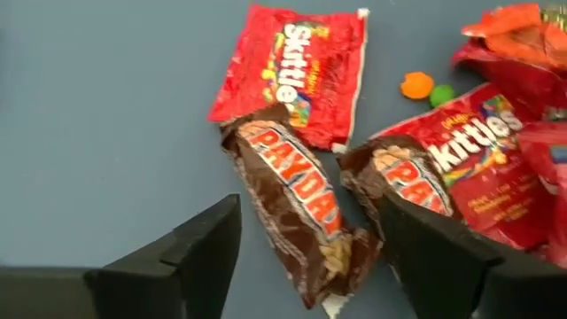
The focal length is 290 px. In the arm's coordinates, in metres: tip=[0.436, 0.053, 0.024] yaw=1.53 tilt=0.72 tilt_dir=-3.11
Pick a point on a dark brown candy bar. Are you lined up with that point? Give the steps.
Dark brown candy bar: at (300, 210)
Going straight down, the gripper lands at: (312, 211)
Gap right in the image ≈ -0.004 m
Gap up in the image ≈ 0.000 m
Image right, in the arm's axes = (cos(yaw), sin(yaw)) = (cos(1.53), sin(1.53)) = (0.041, 0.999)
Image up, in the arm's axes = (-sin(yaw), cos(yaw)) = (-0.999, 0.041)
Move = gap right * image right + gap up * image up = -0.004 * (0.041, 0.999) + 0.000 * (-0.999, 0.041) = (0.000, -0.004) m
Goal = tip + move = (0.436, 0.053) + (0.000, -0.004) = (0.436, 0.049) m
Distance to move = sqrt(0.000^2 + (-0.004)^2) = 0.004 m
Lined up (within 0.02 m)? 0.004 < 0.02, so yes
